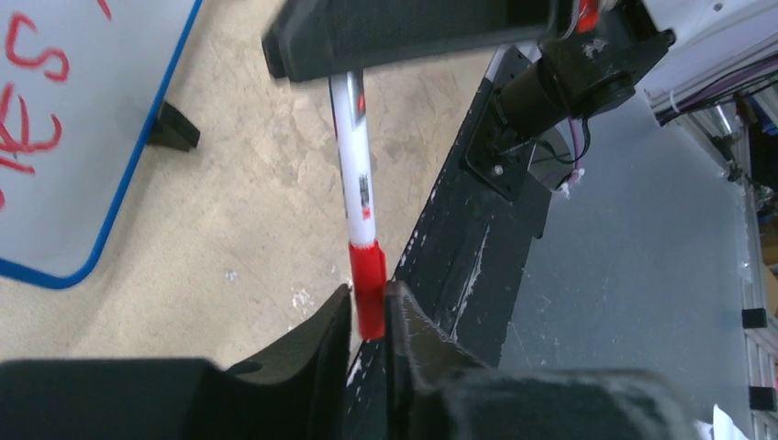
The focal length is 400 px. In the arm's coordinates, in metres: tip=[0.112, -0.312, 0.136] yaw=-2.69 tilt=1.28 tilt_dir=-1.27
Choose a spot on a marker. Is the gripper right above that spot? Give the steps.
Marker: at (347, 84)
Spot straight below the gripper: (373, 288)
Offset right in the image ≈ -0.034 m
Offset up in the image ≈ 0.043 m
Image right, in the arm's axes = (cos(yaw), sin(yaw)) = (cos(-2.69), sin(-2.69)) = (-0.900, -0.436)
Image up, in the arm's axes = (-sin(yaw), cos(yaw)) = (0.436, -0.900)
Move = offset right · image right + offset up · image up = -0.034 · (-0.900, -0.436) + 0.043 · (0.436, -0.900) = (0.049, -0.024) m
Goal = tip + move = (0.112, -0.312) + (0.049, -0.024) = (0.161, -0.336) m
Length of the move = √(0.049² + (-0.024)²) = 0.055 m
Lined up (within 0.02 m)? 0.055 ≥ 0.02, so no
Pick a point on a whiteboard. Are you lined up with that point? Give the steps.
Whiteboard: at (93, 49)
Spot straight below the gripper: (373, 288)
Offset right in the image ≈ -0.120 m
Offset up in the image ≈ 0.105 m
Image right, in the arm's axes = (cos(yaw), sin(yaw)) = (cos(-2.69), sin(-2.69)) = (-0.900, -0.436)
Image up, in the arm's axes = (-sin(yaw), cos(yaw)) = (0.436, -0.900)
Move = offset right · image right + offset up · image up = -0.120 · (-0.900, -0.436) + 0.105 · (0.436, -0.900) = (0.154, -0.042) m
Goal = tip + move = (0.112, -0.312) + (0.154, -0.042) = (0.266, -0.354) m
Length of the move = √(0.154² + (-0.042)²) = 0.160 m
Lined up (within 0.02 m)? 0.160 ≥ 0.02, so no
